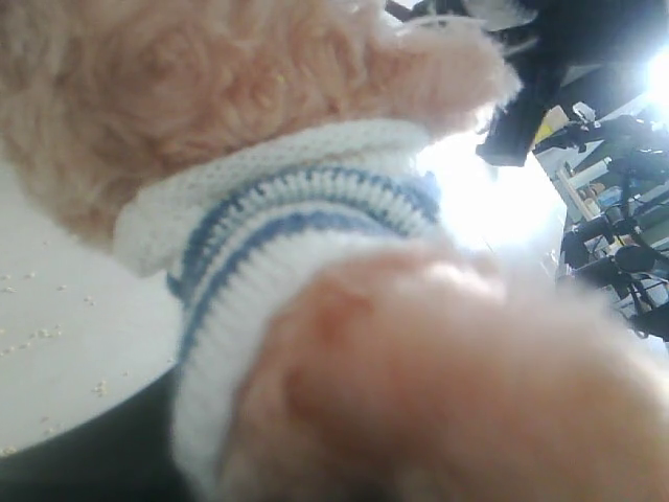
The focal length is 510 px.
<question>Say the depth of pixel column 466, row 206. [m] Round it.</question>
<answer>approx. 0.88 m</answer>
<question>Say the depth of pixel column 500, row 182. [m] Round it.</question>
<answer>approx. 1.21 m</answer>
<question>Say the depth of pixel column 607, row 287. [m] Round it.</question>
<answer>approx. 1.07 m</answer>
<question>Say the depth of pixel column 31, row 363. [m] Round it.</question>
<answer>approx. 0.22 m</answer>
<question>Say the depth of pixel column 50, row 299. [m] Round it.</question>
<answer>approx. 0.24 m</answer>
